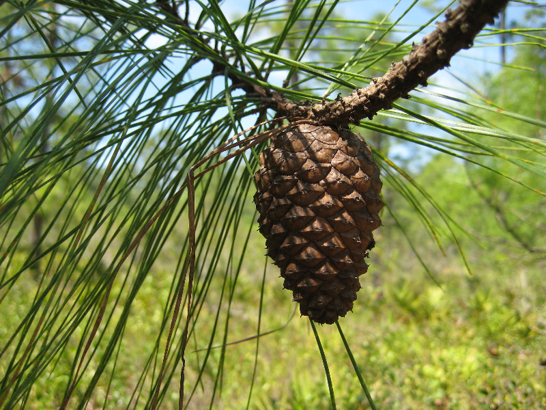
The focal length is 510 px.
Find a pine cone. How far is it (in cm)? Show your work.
Location: (319, 214)
Edges: (312, 125), (326, 322)
Apparent size = √((326 − 312)² + (322 − 125)²) = 197 px
Physical size ≈ 10.2 cm
Depth = focal length × physical size / apparent size = 510 × 10.2 / 197 = 26.4 cm
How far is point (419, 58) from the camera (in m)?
0.21
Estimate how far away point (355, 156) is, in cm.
26.7
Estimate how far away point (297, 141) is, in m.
0.27
